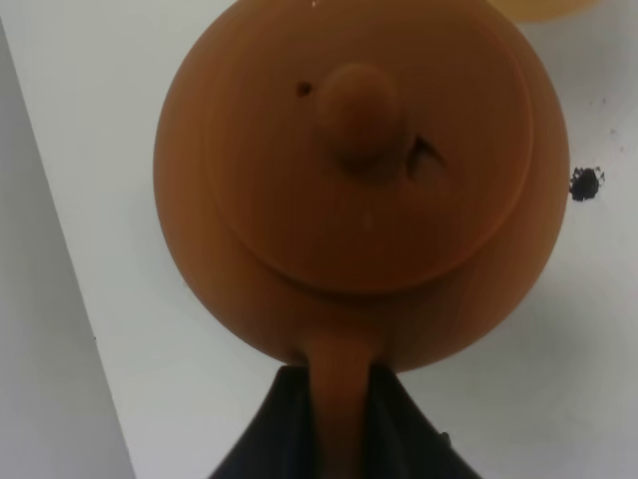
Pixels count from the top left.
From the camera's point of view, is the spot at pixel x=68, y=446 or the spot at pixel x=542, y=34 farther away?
The spot at pixel x=68, y=446 is further away.
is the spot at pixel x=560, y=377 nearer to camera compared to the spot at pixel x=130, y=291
Yes.
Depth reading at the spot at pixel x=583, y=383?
0.21 m or so.
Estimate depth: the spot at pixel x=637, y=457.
0.20 m.
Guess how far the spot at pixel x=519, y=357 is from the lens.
I'd estimate 0.22 m.
